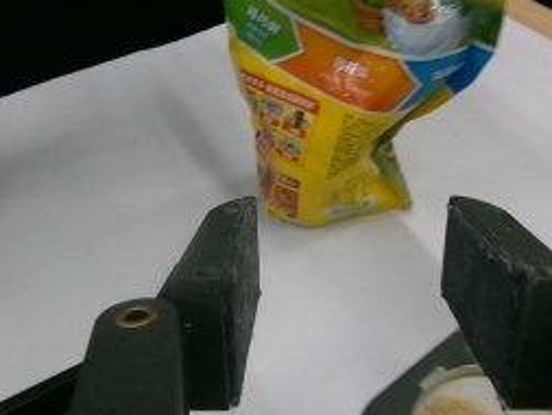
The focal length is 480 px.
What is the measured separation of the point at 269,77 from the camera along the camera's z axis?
24.4 cm

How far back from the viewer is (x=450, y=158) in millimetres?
331

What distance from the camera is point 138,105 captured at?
403 mm

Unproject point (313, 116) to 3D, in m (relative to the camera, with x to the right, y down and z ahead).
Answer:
(0.019, -0.046, 0.239)

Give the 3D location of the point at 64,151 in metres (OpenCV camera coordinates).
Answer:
(-0.160, -0.042, 0.375)

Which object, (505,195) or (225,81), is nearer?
(505,195)

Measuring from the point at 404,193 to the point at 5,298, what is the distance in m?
0.252

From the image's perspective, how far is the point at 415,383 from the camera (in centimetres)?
15.3

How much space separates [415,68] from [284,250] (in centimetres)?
13.7

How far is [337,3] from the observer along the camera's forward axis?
210 mm

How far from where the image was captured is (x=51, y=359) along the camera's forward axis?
0.880 ft

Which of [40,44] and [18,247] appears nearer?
[18,247]

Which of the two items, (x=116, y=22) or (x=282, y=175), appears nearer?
(x=282, y=175)

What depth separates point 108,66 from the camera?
1.457 feet

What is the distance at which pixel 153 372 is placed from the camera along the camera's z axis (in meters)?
0.059

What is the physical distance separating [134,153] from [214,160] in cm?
6.3

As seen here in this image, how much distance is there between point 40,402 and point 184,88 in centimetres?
37.1

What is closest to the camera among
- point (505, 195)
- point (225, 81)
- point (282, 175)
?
point (282, 175)

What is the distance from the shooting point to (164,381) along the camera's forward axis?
0.189 ft

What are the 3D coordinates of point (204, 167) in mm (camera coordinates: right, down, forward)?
(-51, -29, 350)

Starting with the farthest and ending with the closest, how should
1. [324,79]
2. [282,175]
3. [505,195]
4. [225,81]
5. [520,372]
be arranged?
[225,81] → [505,195] → [282,175] → [324,79] → [520,372]

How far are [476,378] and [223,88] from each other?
31.4 cm

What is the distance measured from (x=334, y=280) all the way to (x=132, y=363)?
225 mm
